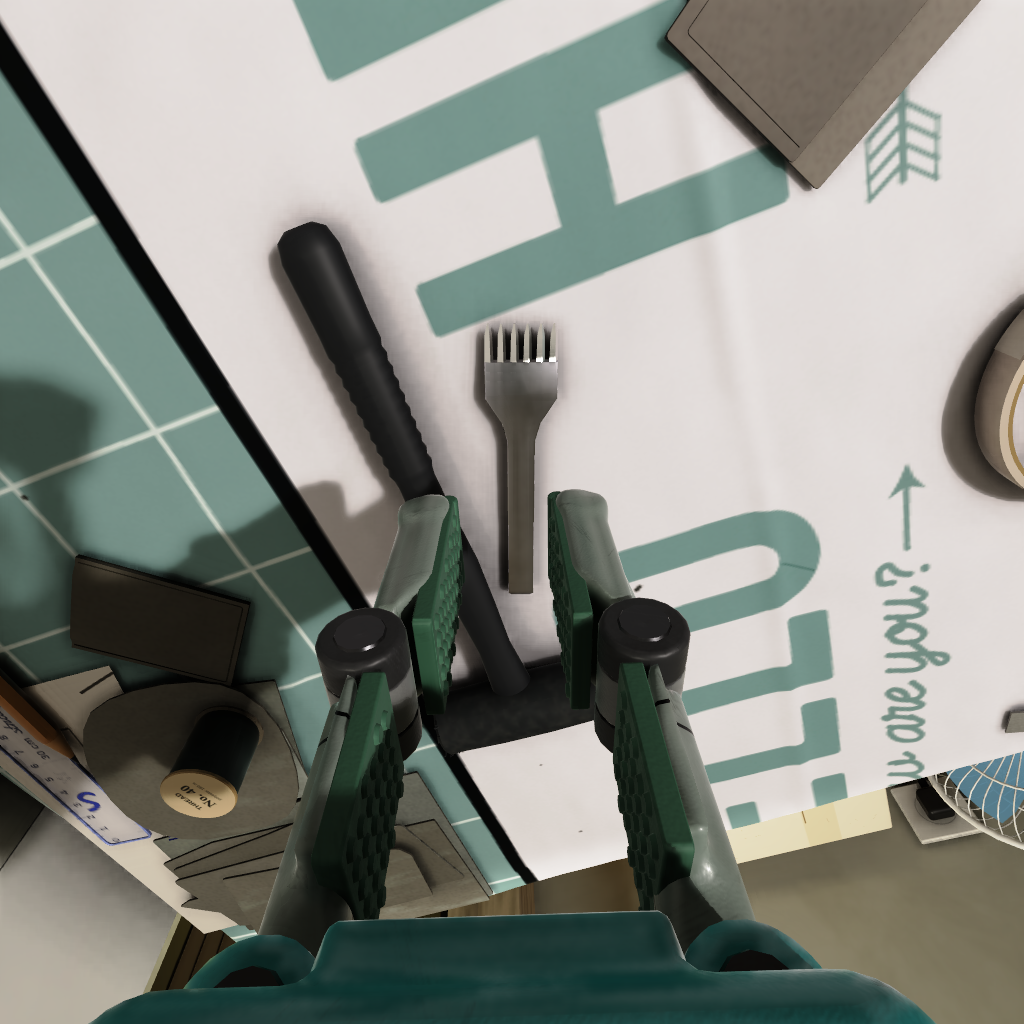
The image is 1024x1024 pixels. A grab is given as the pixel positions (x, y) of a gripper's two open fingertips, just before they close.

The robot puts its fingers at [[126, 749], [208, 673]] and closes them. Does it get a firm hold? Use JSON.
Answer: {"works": false, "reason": "slips"}

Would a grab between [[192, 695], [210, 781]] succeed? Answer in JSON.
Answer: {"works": true}

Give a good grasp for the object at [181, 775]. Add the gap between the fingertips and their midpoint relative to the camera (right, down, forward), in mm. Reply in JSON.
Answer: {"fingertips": [[161, 722], [282, 759]], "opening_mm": 50, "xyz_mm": [-120, 96, 255]}

